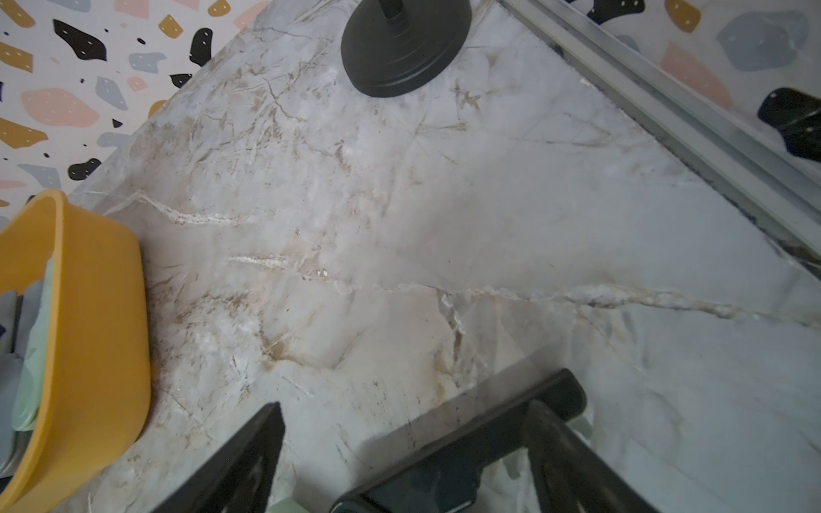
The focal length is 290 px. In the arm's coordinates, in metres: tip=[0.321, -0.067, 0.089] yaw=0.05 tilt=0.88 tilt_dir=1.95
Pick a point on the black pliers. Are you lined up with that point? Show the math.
Black pliers: pixel (466, 436)
Where the gripper would land, going straight down: (455, 398)
Error right in the picture ≈ 0.008 m
Error up in the picture ≈ -0.013 m
Picture right, in the arm's axes = (cos(yaw), sin(yaw)) = (cos(0.05), sin(0.05)) = (0.999, 0.050)
Picture up, in the arm's axes = (-sin(yaw), cos(yaw)) = (-0.050, 0.999)
Move = error right × picture right + error up × picture up = 0.008 × (0.999, 0.050) + (-0.013) × (-0.050, 0.999) = (0.009, -0.013) m
New position = tip + move = (0.321, -0.067) + (0.009, -0.013) = (0.330, -0.080) m
Length of the move = √(0.009² + (-0.013)²) = 0.016 m
Lined up (within 0.02 m)? 0.016 < 0.02, so yes
